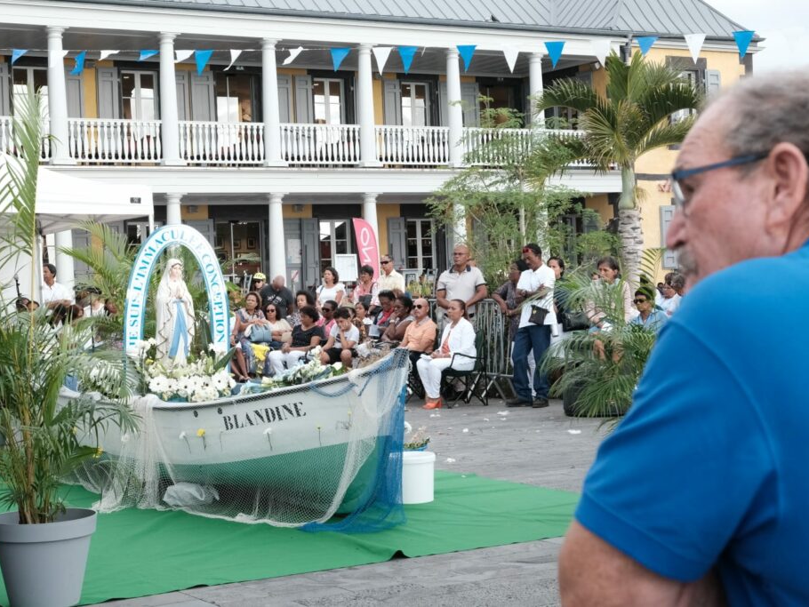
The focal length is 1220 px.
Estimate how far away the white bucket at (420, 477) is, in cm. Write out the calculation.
Opposite edges: (419, 450), (418, 504)
True span ≈ 36.4 cm
Span in pixels = √((419 − 418)² + (504 − 450)²) = 54 px
Depth = focal length × true span / span in pixels = 1220 × 36.4 / 54 = 822.4 cm
